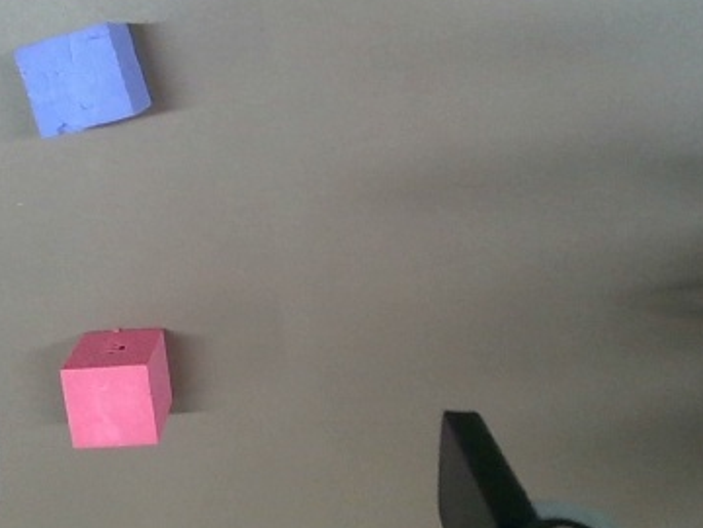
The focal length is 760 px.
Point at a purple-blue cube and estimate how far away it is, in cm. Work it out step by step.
Pixel: (82, 79)
Edge pixels: (70, 34), (98, 125)
Size in pixels = √((98 - 70)² + (125 - 34)²) = 95 px
Physical size ≈ 5.8 cm
Distance from the camera = focal length × physical size / size in pixels = 760 × 5.8 / 95 = 46.4 cm
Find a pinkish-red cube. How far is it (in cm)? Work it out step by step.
Pixel: (116, 390)
Edge pixels: (114, 331), (119, 446)
Size in pixels = √((119 - 114)² + (446 - 331)²) = 115 px
Physical size ≈ 8.0 cm
Distance from the camera = focal length × physical size / size in pixels = 760 × 8.0 / 115 = 52.9 cm
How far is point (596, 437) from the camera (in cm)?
56.2
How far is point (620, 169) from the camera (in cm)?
52.2
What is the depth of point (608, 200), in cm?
52.6
